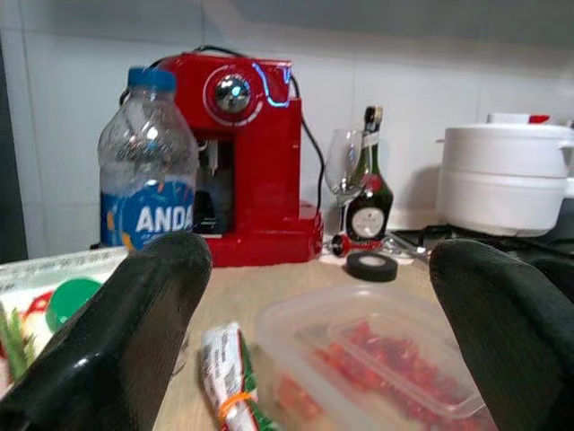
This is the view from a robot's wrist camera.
The spot at (x=512, y=347) and the spot at (x=319, y=145): which one is nearer to the camera?
=> the spot at (x=512, y=347)
In this picture, how far from the camera is the spot at (x=267, y=209)? A rough figure will do.
=> roughly 50 cm
Need the closer of the spot at (x=178, y=184) and the spot at (x=534, y=301) to the camera.
=> the spot at (x=534, y=301)
Could you figure out which of the spot at (x=156, y=196) and the spot at (x=399, y=325) is farther away?
=> the spot at (x=399, y=325)
Distance of the spot at (x=512, y=347) relative to the spot at (x=267, y=209)? A rough figure will do.
=> roughly 44 cm
